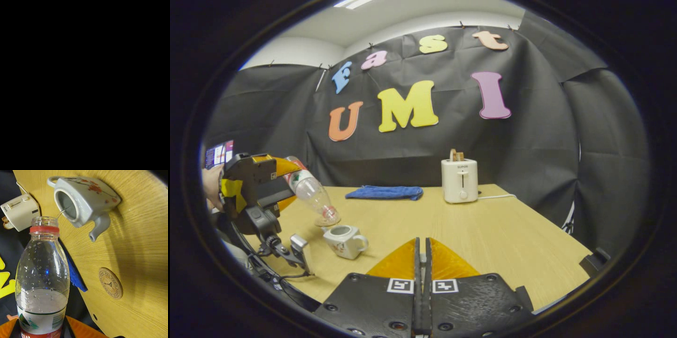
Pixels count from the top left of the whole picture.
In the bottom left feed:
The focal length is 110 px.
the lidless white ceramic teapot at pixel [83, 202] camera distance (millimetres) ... 125
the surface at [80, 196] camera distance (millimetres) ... 121
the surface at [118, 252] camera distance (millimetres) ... 252
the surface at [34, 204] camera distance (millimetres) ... 374
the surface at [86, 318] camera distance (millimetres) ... 695
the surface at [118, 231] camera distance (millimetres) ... 218
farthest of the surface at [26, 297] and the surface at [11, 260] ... surface at [11, 260]
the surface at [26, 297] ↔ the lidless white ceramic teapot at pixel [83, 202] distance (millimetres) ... 134
